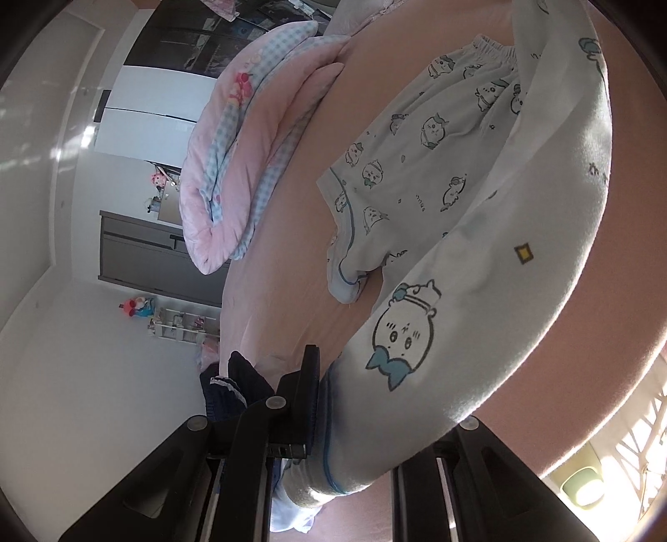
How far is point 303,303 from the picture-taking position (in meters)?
0.400

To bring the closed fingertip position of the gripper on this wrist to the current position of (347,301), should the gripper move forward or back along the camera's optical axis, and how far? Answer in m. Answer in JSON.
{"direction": "forward", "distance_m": 0.132}

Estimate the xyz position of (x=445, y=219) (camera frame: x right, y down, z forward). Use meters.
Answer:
(0.088, -0.050, 0.178)

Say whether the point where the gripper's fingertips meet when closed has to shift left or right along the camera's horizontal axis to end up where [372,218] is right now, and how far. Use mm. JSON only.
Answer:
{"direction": "right", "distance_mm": 40}

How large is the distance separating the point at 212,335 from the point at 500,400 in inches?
103.90

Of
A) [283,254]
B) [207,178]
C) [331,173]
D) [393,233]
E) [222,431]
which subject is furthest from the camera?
[207,178]

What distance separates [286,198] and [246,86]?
0.397 meters

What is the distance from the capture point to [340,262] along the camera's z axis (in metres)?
0.255

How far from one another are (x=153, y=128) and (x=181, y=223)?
0.886 m

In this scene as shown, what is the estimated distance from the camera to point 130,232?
2091 mm

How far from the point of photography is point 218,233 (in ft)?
2.616

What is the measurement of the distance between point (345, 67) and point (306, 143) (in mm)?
265

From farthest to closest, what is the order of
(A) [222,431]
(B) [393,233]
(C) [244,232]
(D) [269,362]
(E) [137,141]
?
(E) [137,141], (C) [244,232], (D) [269,362], (B) [393,233], (A) [222,431]

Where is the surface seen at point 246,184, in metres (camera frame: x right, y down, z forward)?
(-0.259, -0.309, 0.721)

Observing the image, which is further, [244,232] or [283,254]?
[244,232]

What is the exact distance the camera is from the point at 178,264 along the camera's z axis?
2.494 metres

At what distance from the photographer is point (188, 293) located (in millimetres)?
2710

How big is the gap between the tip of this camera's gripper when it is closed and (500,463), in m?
0.098

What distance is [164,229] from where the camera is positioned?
7.344 feet

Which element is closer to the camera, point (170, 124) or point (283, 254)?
point (283, 254)

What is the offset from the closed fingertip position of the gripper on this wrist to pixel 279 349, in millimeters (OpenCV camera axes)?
(-90, 82, 316)

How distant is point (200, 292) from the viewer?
9.043 feet

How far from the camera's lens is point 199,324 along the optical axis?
243.6 centimetres

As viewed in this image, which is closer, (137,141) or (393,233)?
(393,233)

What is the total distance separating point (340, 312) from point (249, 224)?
73.0 cm

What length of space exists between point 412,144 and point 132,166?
99.09 inches

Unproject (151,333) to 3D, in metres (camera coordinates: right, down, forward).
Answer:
(-1.835, 0.496, 2.142)
